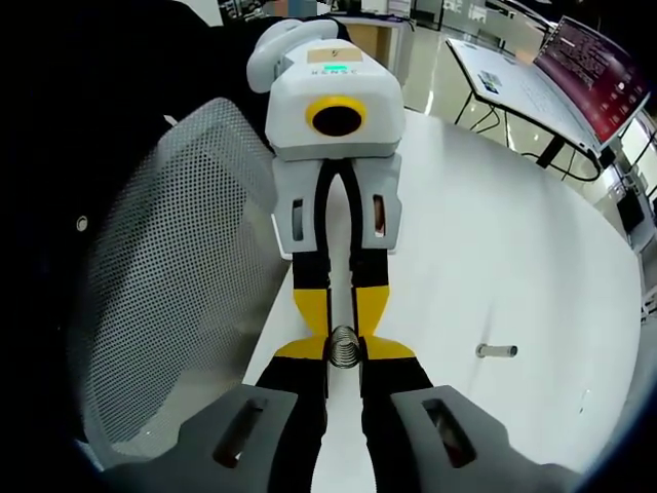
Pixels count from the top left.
From the viewpoint of this shot, is point column 417, row 195 under 4.2 inches away? Yes or no? No
Point column 293, row 171 vs point column 417, row 401: is the first one nearer the camera? Yes or no? No
Please report the distance between the lens and point column 360, row 126. (Unit: inches) The range from the camera to point column 360, row 126 is 3.7 inches.
Which of these two is further from the camera: point column 282, row 304, point column 371, row 174? Of point column 282, row 304 and point column 371, row 174, the one with the larger depth is point column 282, row 304.
If you measured straight from point column 417, row 401 to point column 371, row 174 with a ruler, what would you get (inches)? A straight line from point column 417, row 401 to point column 371, row 174 would be 4.8 inches long.
Report the depth value at point column 454, row 107. (Unit: inches) The camera sees point column 454, row 107 at a depth of 60.6 inches.
Could you tell me how far apart point column 293, row 171 and point column 282, row 304 really are (inches)? The actual distance between point column 293, row 171 and point column 282, row 304 is close to 5.7 inches.
